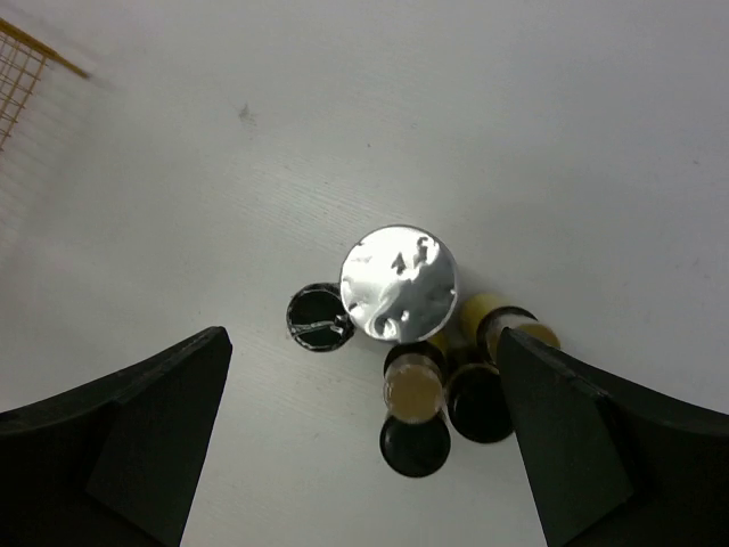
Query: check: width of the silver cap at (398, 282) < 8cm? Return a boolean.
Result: true
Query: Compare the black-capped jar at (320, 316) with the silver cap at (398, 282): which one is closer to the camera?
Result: the silver cap
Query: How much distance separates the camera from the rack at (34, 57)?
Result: 40.5cm
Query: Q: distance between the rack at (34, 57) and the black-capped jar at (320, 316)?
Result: 38.1cm
